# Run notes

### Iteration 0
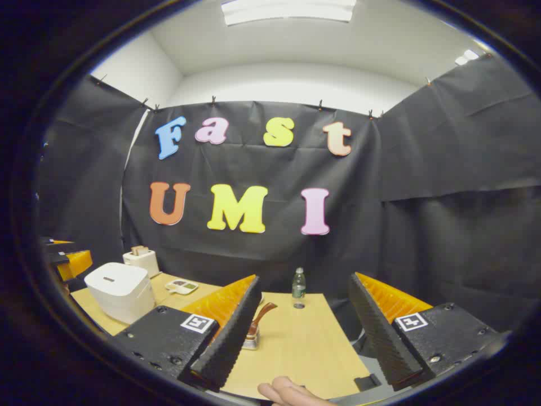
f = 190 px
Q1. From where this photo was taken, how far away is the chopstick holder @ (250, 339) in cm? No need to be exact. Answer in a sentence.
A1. I'd estimate 42 centimetres.

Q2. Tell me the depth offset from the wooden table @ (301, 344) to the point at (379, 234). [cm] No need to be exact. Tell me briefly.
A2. by 53 centimetres

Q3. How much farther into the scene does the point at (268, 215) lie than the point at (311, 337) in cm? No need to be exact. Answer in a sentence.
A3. It's 62 centimetres farther away.

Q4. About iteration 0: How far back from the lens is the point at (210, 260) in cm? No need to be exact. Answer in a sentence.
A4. That's 104 centimetres.

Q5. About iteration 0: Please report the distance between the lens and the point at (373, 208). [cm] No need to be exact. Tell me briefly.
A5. Roughly 101 centimetres.


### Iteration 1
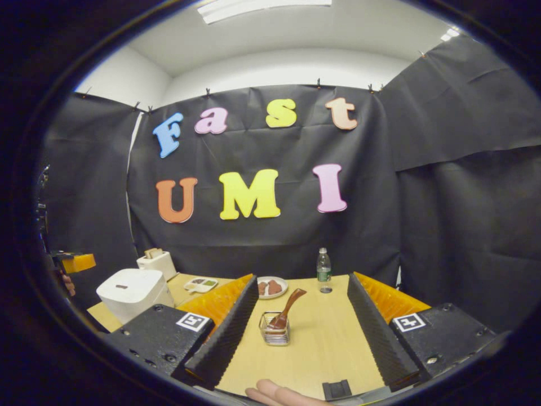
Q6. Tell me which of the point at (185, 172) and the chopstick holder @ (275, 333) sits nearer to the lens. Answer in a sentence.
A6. That would be the chopstick holder @ (275, 333).

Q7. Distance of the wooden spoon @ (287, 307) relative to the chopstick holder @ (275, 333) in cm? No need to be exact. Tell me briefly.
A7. About 11 centimetres apart.

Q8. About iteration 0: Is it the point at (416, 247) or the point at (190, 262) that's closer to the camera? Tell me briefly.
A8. Looks like the point at (416, 247).

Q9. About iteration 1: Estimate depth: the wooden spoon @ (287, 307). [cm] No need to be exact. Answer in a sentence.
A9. The camera is 43 centimetres from the wooden spoon @ (287, 307).


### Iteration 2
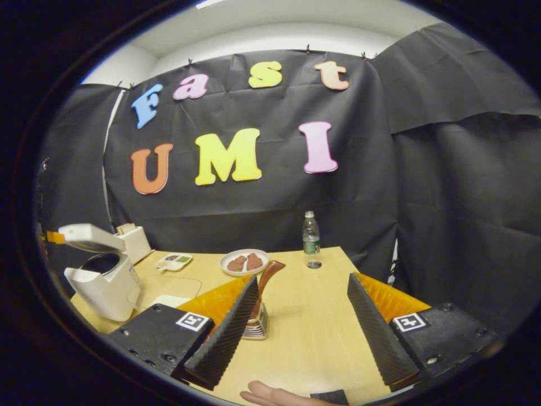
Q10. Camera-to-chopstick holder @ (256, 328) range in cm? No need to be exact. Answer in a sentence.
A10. It's roughly 29 centimetres from the lens.

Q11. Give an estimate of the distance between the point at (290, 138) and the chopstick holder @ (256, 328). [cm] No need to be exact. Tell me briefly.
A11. About 90 centimetres.

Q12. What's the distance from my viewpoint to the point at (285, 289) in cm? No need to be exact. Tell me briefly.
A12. Close to 51 centimetres.

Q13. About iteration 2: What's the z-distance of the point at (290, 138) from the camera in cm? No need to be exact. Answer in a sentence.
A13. I'd estimate 88 centimetres.


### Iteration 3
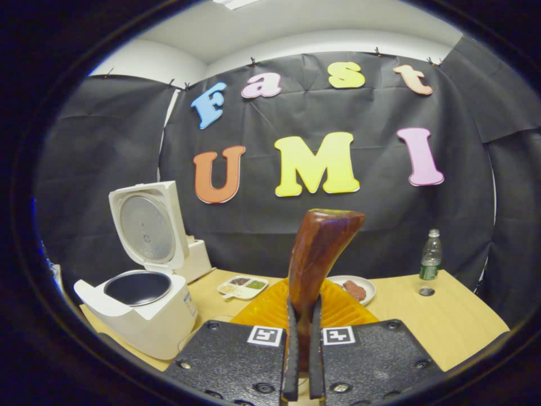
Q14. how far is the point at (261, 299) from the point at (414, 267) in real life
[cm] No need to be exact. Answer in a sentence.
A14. The distance is about 82 centimetres.

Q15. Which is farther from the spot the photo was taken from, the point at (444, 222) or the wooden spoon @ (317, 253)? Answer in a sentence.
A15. The point at (444, 222) is more distant.

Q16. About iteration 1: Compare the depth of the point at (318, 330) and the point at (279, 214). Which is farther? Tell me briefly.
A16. Farther: the point at (279, 214)

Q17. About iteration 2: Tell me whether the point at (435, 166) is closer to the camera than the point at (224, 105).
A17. Yes.

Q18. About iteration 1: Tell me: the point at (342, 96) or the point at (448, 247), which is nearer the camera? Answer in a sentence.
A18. The nearer one is the point at (448, 247).

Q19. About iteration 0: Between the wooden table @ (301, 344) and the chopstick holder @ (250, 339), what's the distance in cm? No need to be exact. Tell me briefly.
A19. Around 18 centimetres, point to point.

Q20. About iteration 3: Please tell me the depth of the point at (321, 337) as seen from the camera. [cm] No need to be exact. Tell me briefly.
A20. About 6 centimetres from the camera.

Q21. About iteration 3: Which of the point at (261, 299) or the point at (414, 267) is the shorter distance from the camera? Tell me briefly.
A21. The point at (261, 299), it seems.

